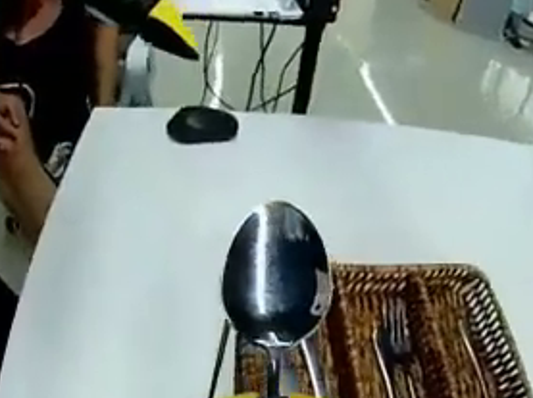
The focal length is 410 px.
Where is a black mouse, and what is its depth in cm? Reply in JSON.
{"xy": [195, 125], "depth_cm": 54.7}
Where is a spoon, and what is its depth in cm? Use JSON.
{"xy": [276, 270], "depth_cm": 14.3}
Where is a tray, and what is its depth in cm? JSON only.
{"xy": [460, 333], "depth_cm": 37.8}
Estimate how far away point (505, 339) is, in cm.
33.5
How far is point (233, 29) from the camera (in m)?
3.090
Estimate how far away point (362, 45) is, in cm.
318.8
